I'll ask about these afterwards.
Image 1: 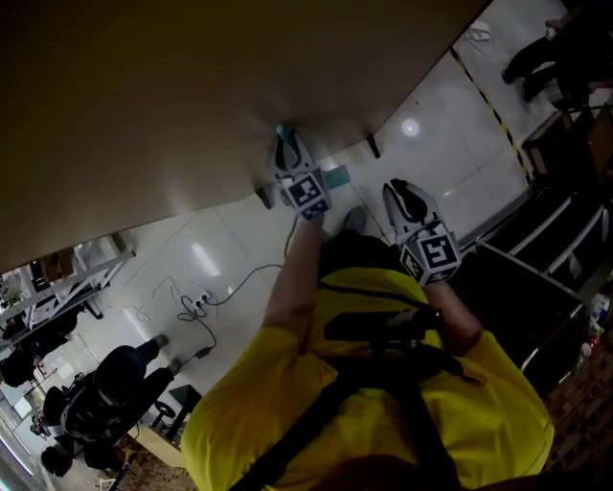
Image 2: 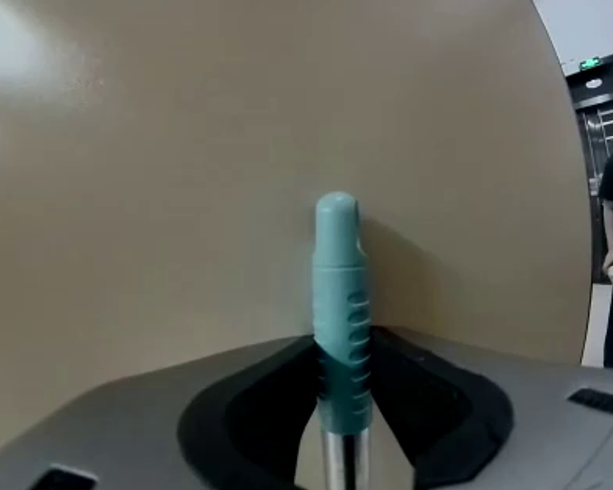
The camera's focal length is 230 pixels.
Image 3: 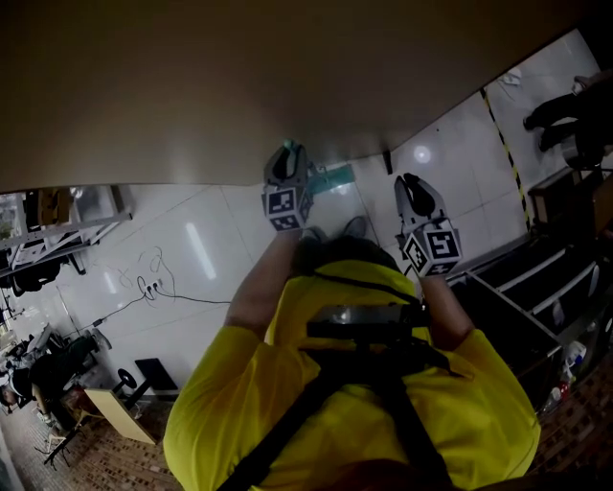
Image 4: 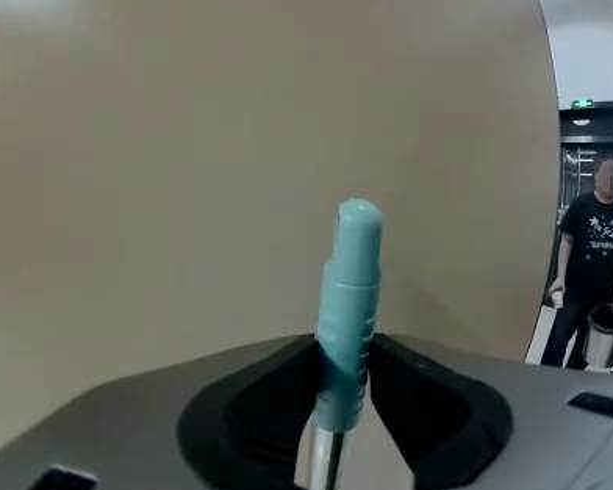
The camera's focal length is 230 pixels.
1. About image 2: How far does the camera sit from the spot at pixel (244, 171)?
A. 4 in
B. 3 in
A
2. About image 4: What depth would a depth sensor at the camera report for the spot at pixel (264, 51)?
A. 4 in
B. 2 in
A
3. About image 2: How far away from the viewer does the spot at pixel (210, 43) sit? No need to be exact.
4 in
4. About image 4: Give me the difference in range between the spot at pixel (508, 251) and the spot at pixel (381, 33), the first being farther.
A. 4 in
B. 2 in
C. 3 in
A
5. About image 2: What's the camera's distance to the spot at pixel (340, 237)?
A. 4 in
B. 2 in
A
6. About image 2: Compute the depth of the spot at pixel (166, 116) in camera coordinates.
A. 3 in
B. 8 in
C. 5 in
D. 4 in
D
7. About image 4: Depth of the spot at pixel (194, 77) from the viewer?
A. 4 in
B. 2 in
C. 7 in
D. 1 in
A
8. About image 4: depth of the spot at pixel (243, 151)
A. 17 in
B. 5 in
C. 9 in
B
